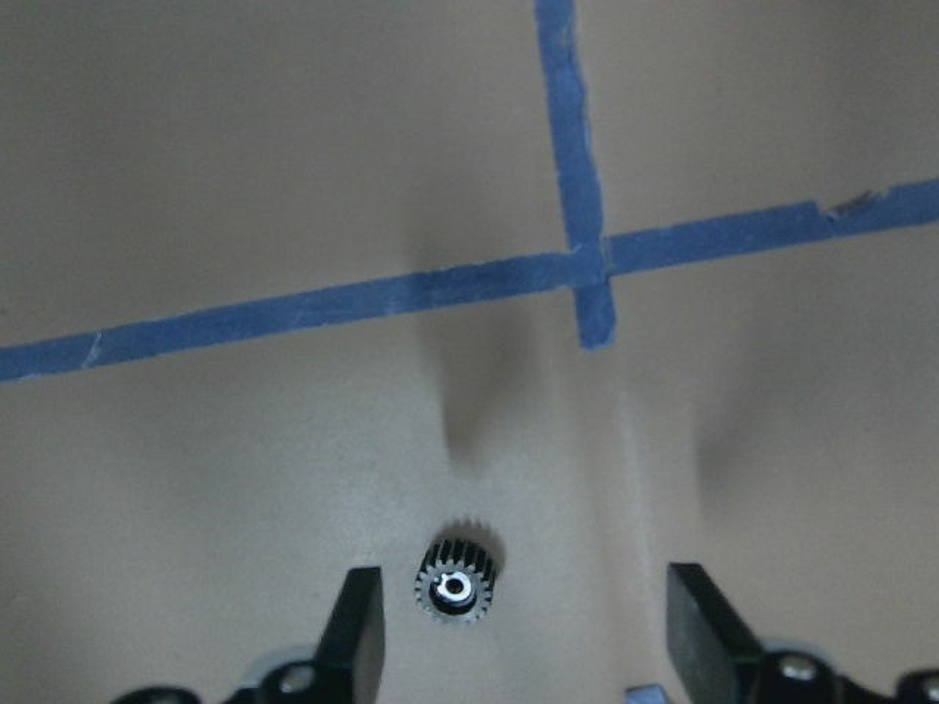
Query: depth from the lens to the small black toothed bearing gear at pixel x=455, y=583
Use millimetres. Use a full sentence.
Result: The estimated depth of the small black toothed bearing gear at pixel x=455, y=583 from the camera is 190 mm.
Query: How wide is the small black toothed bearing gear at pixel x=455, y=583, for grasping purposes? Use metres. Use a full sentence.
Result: Edge to edge, the small black toothed bearing gear at pixel x=455, y=583 spans 0.021 m.
